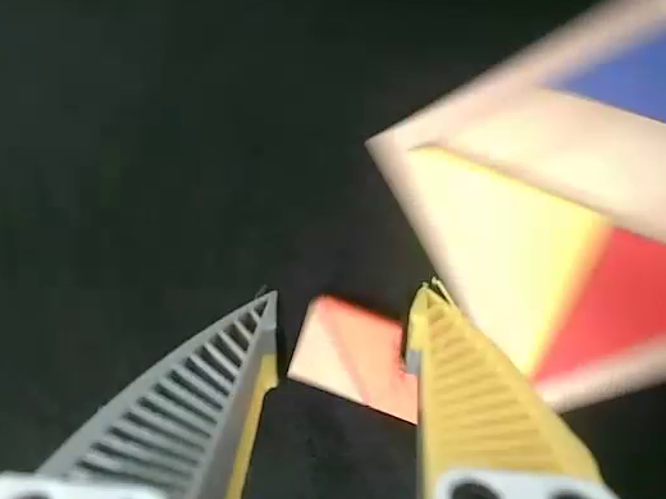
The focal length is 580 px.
point column 375, row 62 further than 11 centimeters from cam
Answer yes or no.
Answer: yes
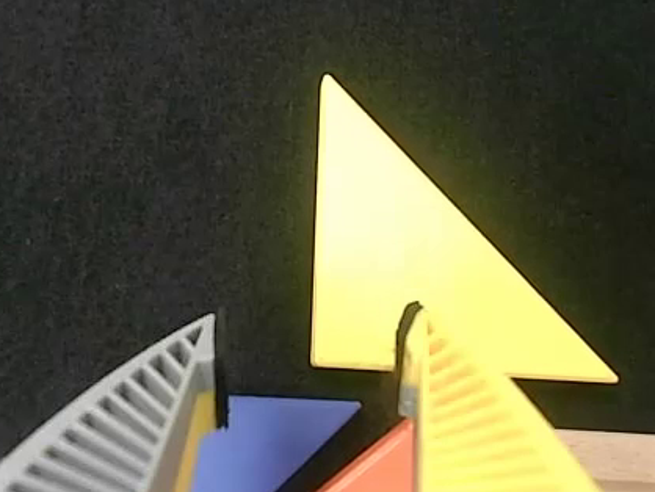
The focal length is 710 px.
point column 7, row 337 further than 8 centimeters from cam
Answer yes or no.
Answer: yes
